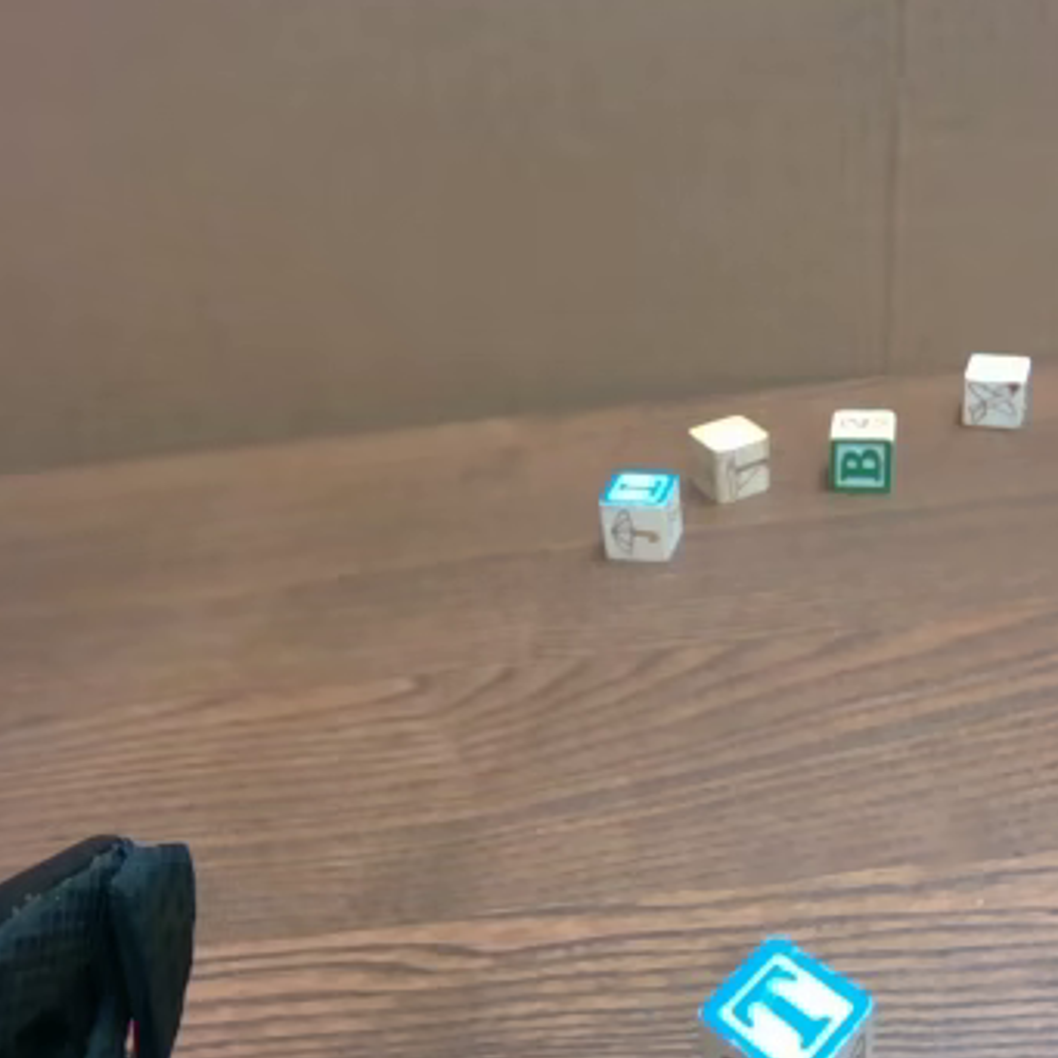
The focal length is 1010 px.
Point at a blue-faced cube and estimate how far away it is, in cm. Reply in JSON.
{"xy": [783, 1016], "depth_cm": 22.8}
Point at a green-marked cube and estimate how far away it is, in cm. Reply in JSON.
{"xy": [860, 426], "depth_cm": 49.4}
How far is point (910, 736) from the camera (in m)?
0.348
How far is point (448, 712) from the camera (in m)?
0.386
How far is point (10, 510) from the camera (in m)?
0.590
